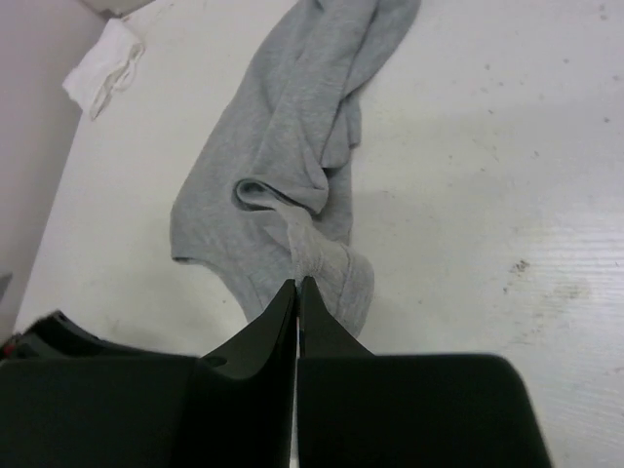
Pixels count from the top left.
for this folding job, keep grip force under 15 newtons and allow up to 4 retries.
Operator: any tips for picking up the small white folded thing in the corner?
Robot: pinch it gently by an edge
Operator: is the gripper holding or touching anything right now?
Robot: its tips are right over the grey fabric, but it's not clear whether they're actually gripping it.
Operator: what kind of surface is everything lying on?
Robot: it's a flat, whitish surface with some scuffs and dark specks.
Operator: Depth to the surface at (22, 151), please. Measure in mm.
Robot: 675 mm
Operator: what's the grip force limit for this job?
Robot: under 15 newtons
